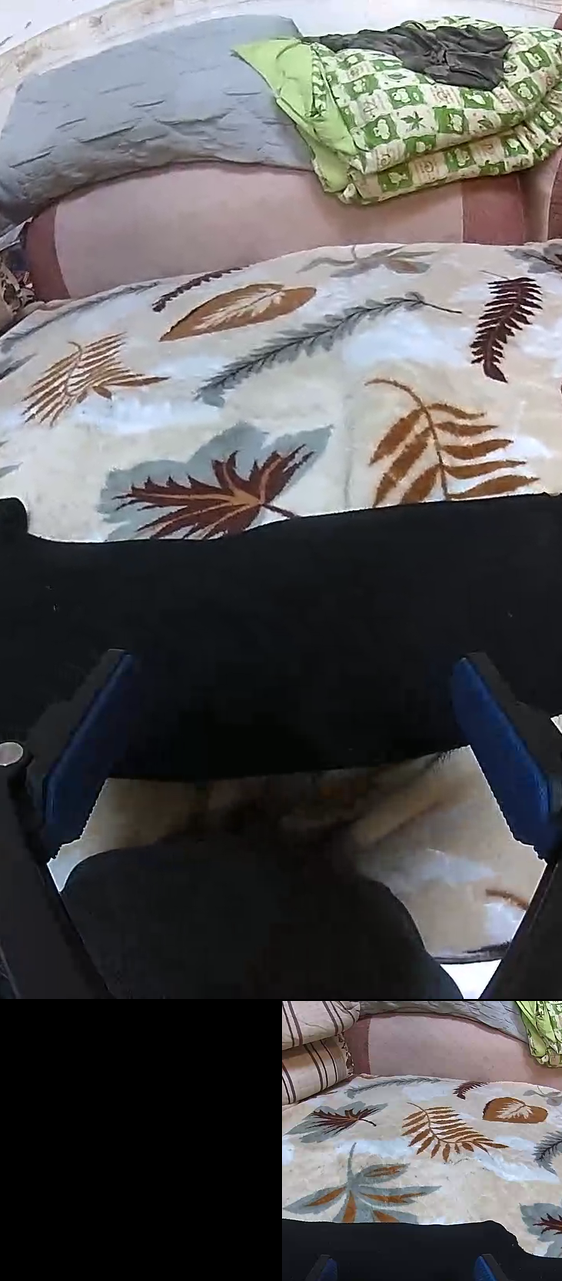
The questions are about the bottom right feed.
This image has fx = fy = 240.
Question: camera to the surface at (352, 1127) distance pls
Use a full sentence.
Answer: The camera sees the surface at (352, 1127) at a depth of 38.2 cm.

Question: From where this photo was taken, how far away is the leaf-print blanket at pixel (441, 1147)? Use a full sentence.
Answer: The camera sees the leaf-print blanket at pixel (441, 1147) at a depth of 34.4 cm.

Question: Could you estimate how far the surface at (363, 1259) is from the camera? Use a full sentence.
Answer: The surface at (363, 1259) appears at a camera distance of 15.6 cm.

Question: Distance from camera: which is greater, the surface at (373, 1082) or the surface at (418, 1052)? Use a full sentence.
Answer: For the surface at (373, 1082) versus the surface at (418, 1052), the deeper object is the surface at (418, 1052).

